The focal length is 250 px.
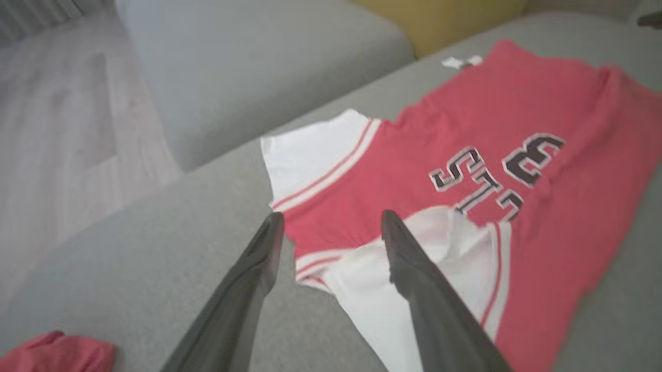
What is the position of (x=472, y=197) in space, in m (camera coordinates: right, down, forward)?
(0.128, 0.000, 0.227)

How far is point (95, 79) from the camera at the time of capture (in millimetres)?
1343

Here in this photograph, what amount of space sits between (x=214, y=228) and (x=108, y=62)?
192.7 cm

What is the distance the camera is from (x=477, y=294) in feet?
0.579

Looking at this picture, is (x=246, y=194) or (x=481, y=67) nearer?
(x=246, y=194)

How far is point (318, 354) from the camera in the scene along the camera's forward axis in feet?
0.581

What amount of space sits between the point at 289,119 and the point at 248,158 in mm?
193

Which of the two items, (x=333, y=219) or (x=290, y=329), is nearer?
(x=290, y=329)

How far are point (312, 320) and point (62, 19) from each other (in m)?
3.650

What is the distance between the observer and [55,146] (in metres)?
1.019

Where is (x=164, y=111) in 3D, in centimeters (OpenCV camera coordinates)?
(-31.4, -16.3, 46.8)

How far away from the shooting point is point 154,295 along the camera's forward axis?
0.717 feet

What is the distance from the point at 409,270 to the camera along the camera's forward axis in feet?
0.254

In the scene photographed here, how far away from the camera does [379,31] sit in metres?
0.542

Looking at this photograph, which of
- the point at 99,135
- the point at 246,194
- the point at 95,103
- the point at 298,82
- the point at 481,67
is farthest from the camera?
the point at 95,103

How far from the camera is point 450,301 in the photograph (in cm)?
6.5

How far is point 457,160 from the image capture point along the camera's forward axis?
0.251 m

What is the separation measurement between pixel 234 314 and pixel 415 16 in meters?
0.707

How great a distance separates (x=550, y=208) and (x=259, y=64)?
0.495 meters

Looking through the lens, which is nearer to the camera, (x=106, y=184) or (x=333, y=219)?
(x=333, y=219)

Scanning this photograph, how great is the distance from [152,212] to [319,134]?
214 mm

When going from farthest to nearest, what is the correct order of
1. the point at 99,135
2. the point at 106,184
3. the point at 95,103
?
the point at 95,103 → the point at 99,135 → the point at 106,184

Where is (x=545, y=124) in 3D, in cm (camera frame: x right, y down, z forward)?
(23.3, -8.0, 26.6)
